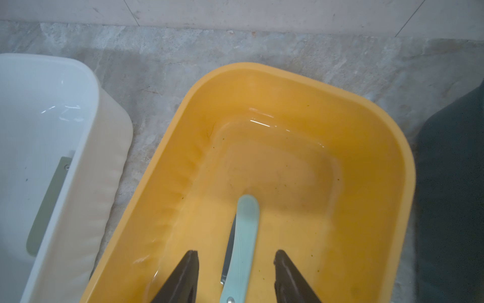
To get the tool pointing straight at the yellow box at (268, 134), which way do I go and by how much?
1. 3.4 cm left; 2.9 cm down
2. 3.4 cm left; 2.9 cm up
3. 3.4 cm right; 2.9 cm up
4. 3.4 cm right; 2.9 cm down
Answer: 3. 3.4 cm right; 2.9 cm up
How much approach distance remains between the fingertips and the yellow box?
1. 6.1 cm
2. 11.3 cm
Answer: 2. 11.3 cm
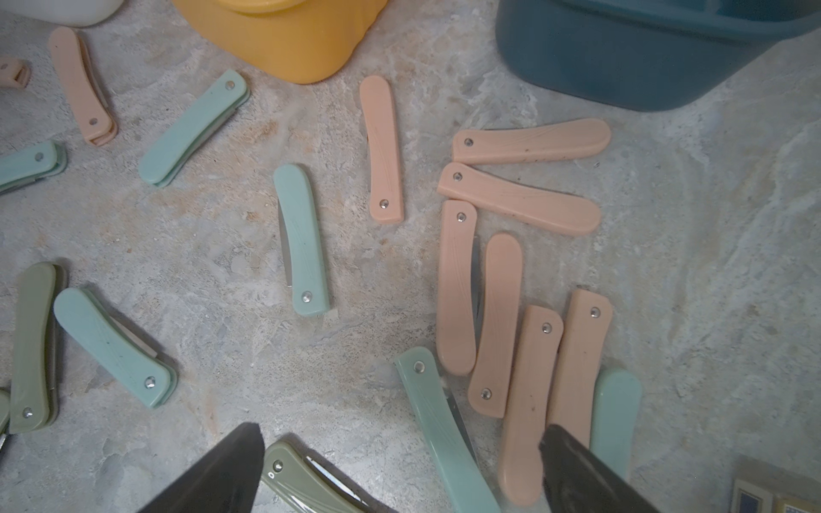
To get the tool pointing straight at the yellow box at (297, 38), which way do I go and by how much?
1. 6.3 cm left; 12.7 cm down
2. 6.3 cm right; 12.7 cm down
3. 6.3 cm left; 12.7 cm up
4. 6.3 cm right; 12.7 cm up
Answer: 3. 6.3 cm left; 12.7 cm up
How much approach distance remains between the fingertips and the yellow box at (297, 38)?
1. 15.0 cm
2. 8.0 cm
Answer: 1. 15.0 cm
